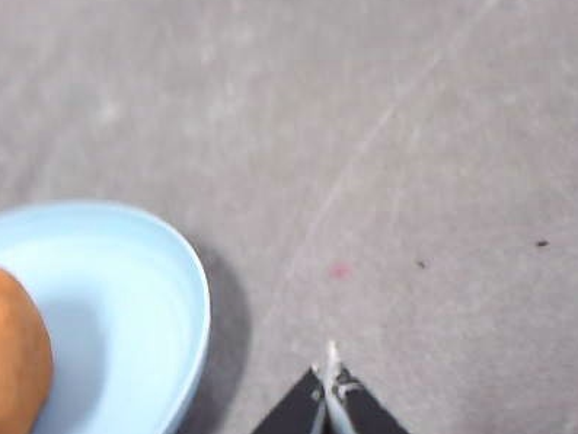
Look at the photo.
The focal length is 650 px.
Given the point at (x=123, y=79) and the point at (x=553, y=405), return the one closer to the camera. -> the point at (x=553, y=405)
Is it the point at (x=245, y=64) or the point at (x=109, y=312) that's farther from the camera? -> the point at (x=245, y=64)
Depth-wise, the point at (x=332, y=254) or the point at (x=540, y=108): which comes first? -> the point at (x=332, y=254)
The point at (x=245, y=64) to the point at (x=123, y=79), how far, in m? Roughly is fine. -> 0.10 m
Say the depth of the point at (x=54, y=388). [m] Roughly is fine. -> 0.28 m
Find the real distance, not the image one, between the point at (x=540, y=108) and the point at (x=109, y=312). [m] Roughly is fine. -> 0.25 m
